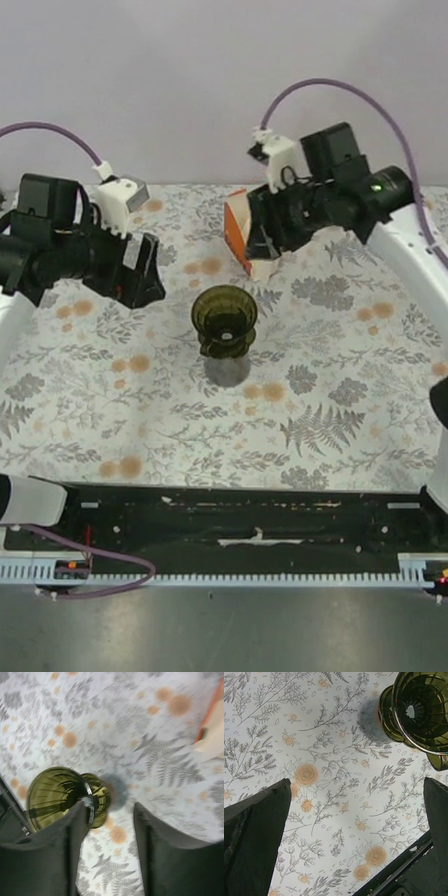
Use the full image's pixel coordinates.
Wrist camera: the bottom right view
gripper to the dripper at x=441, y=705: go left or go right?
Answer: Right
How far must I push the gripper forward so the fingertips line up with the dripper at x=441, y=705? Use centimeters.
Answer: 15.0 cm
